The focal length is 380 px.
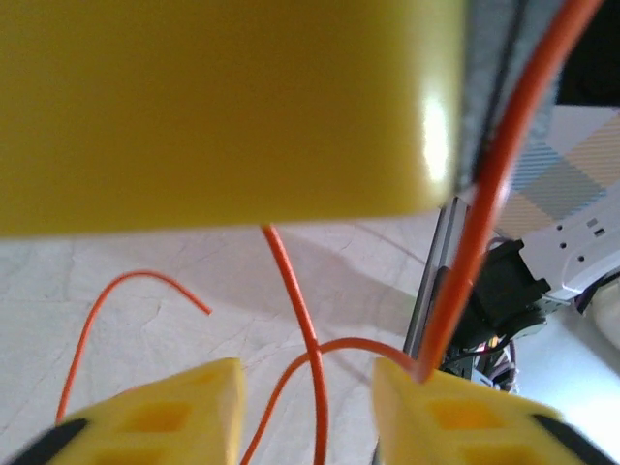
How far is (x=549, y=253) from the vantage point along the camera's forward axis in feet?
1.179

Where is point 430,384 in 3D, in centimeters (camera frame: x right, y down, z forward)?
(2.5, 3.0, 7.5)

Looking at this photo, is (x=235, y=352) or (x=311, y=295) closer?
(x=235, y=352)

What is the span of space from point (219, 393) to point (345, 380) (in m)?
0.329

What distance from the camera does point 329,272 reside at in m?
0.451

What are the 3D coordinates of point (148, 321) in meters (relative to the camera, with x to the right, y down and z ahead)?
(-0.132, 0.074, 0.322)

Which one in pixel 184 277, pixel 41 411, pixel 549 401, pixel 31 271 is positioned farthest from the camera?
pixel 549 401

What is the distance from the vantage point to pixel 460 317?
17.20 inches

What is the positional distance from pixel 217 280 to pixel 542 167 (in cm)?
56.6

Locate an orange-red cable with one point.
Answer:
[295,291]

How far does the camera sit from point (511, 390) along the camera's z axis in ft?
1.555

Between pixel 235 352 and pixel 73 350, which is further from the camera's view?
pixel 235 352

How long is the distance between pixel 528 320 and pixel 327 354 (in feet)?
0.660

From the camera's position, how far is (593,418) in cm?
52.0

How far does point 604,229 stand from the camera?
33.0 cm

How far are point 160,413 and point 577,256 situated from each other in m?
0.387

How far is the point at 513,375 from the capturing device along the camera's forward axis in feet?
1.568

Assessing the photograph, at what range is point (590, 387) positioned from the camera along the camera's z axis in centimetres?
55.8
